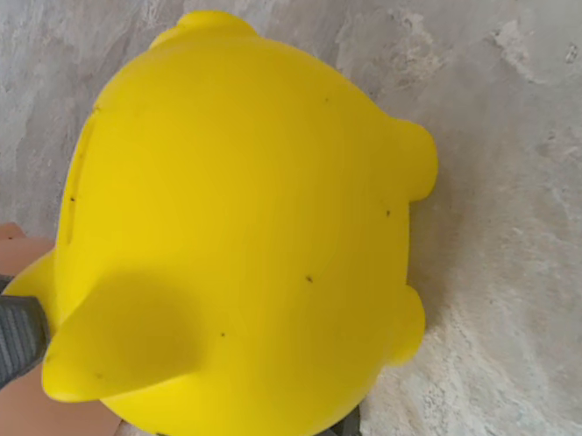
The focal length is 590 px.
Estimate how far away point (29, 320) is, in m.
0.18
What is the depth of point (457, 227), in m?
0.20
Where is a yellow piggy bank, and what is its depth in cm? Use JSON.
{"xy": [232, 307], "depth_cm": 14.2}
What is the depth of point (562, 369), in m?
0.17
